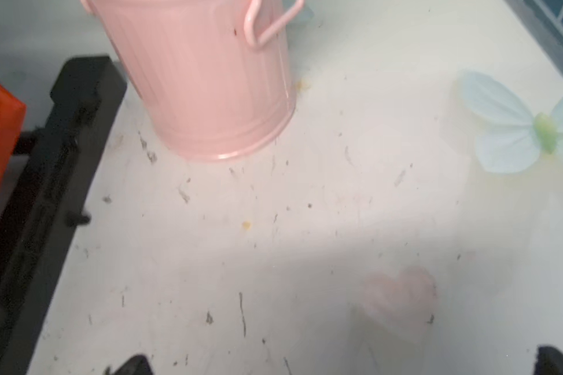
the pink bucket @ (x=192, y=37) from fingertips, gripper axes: left 63 millimeters, then up 50 millimeters, then forward 110 millimeters
